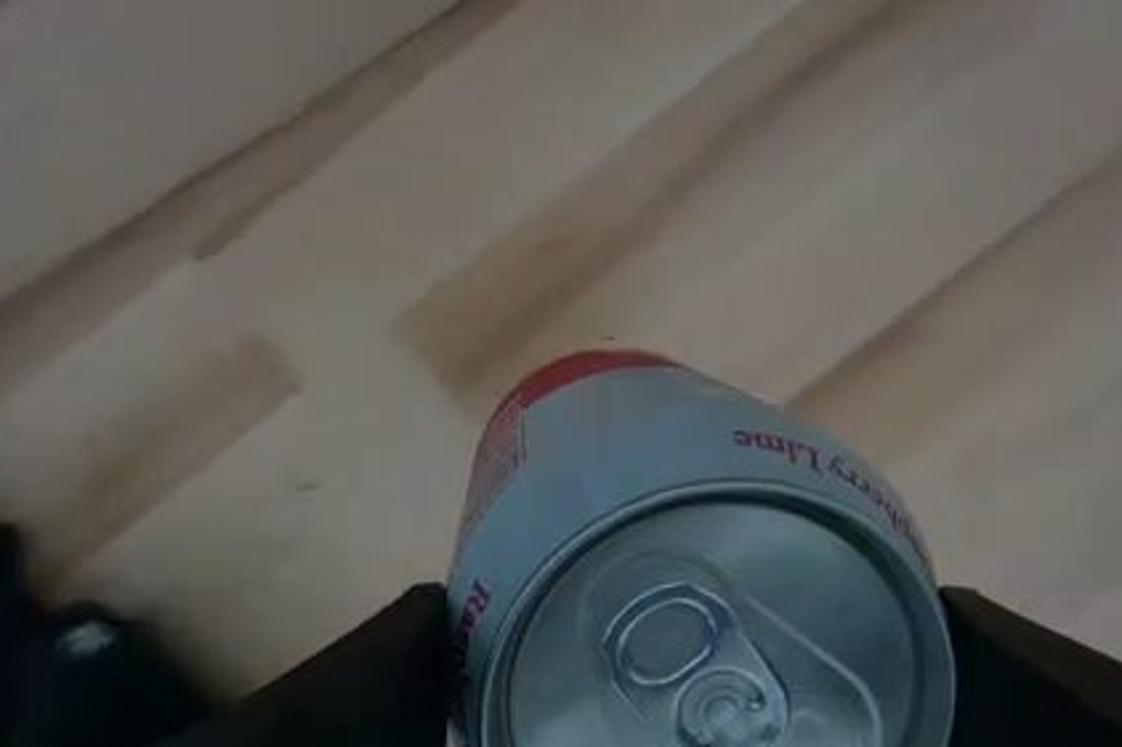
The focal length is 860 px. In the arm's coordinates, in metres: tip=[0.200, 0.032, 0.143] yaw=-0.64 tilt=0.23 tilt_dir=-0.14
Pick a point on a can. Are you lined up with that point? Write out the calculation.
Can: pixel (700, 615)
Spot straight below the gripper: (699, 636)
Offset right in the picture ~ -0.004 m
Offset up in the picture ~ 0.009 m
Picture right, in the arm's axes = (cos(yaw), sin(yaw)) = (cos(-0.64), sin(-0.64)) = (0.802, -0.597)
Picture up, in the arm's axes = (-sin(yaw), cos(yaw)) = (0.597, 0.802)
Move = offset right * picture right + offset up * picture up = -0.004 * (0.802, -0.597) + 0.009 * (0.597, 0.802) = (0.002, 0.010) m
Goal = tip + move = (0.200, 0.032) + (0.002, 0.010) = (0.202, 0.042) m
Length of the move = sqrt(0.002**2 + 0.010**2) = 0.010 m
Lined up (within 0.02 m)? 0.010 < 0.02, so yes
